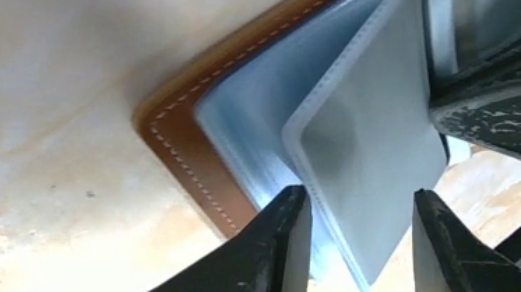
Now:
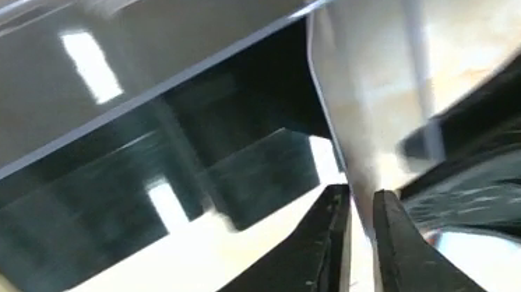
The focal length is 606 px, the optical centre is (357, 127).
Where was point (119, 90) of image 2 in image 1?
out of view
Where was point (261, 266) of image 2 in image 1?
on the gripper
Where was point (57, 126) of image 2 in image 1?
out of view
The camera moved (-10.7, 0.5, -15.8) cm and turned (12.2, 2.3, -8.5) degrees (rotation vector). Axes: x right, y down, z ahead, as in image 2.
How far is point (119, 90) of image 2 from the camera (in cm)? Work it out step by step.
Same point in image 1: out of view, so can't triangulate
Estimated depth ~ 16.9 cm
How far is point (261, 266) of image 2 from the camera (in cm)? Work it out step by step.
Same point in image 1: it moves with the camera, so can't triangulate
Estimated depth ~ 9.5 cm
